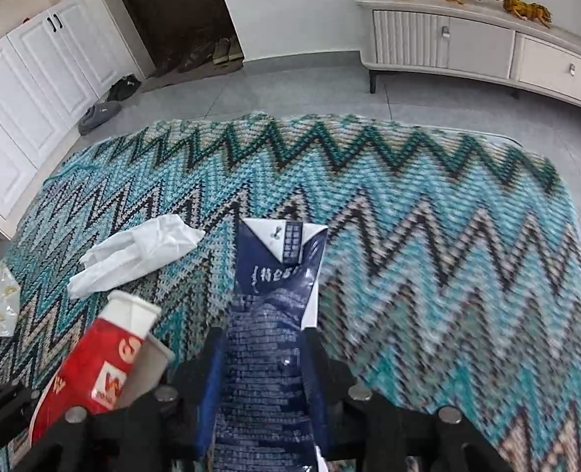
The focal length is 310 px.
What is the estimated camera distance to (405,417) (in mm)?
67

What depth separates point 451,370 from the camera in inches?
5.18

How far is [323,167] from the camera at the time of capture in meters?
0.228

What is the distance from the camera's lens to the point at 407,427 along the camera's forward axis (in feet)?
0.210

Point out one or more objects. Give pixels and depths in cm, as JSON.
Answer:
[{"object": "flattened dark blue carton", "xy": [273, 369], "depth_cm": 10.7}]

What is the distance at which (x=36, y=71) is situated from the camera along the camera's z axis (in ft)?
3.630

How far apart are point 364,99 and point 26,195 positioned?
70.85 inches

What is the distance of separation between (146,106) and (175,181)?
1.651 meters

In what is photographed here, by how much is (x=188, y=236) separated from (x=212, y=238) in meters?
0.018

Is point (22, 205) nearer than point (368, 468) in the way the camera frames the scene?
No

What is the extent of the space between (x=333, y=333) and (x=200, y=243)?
0.112 metres

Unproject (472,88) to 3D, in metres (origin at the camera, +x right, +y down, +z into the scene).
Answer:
(0.835, -0.673, 1.079)

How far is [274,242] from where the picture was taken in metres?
0.132

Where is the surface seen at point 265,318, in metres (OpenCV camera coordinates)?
(-0.010, 0.033, 0.120)

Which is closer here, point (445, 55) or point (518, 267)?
point (518, 267)

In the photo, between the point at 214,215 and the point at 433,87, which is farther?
the point at 433,87

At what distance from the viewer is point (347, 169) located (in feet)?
0.728

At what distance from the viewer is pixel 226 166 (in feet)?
0.817
